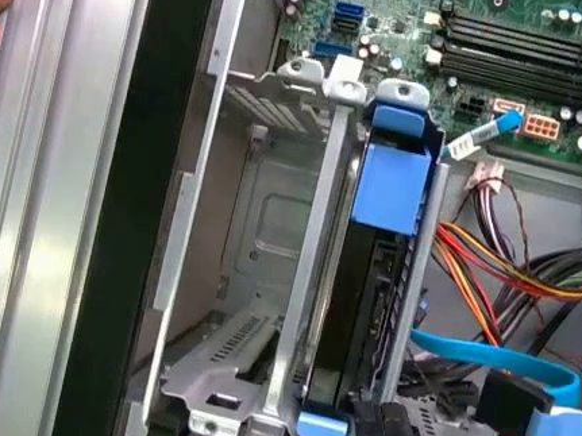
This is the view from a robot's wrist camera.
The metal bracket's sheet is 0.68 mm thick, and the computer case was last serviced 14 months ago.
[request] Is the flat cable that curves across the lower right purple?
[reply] No, it's light blue.
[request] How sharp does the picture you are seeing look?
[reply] It looks a little soft, with fine details slightly blurred.
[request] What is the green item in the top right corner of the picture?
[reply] It is a computer circuit board with slots and connectors on it.
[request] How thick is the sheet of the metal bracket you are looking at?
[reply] 0.68 mm
[request] whats closer to the camera the point at pixel x=46, y=224 or the drive cage at pixel x=315, y=280
[reply] drive cage
[request] Please estimate how far the point at pixel x=46, y=224 lies from the drive cage at pixel x=315, y=280. In cm, please.
[reply] 24.3
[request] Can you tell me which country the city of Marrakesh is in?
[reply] Marrakesh is in Morocco.
[request] Under 11 cm from the camera, point x=311, y=230?
[reply] Nope
